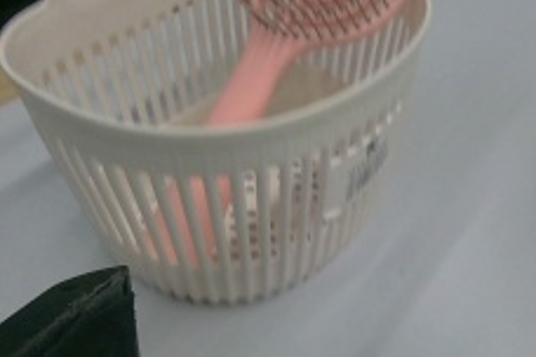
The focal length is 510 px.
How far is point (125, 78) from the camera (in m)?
0.23
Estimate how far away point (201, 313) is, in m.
0.23
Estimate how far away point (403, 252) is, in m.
0.26
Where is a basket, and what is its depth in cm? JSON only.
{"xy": [121, 50], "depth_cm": 21.9}
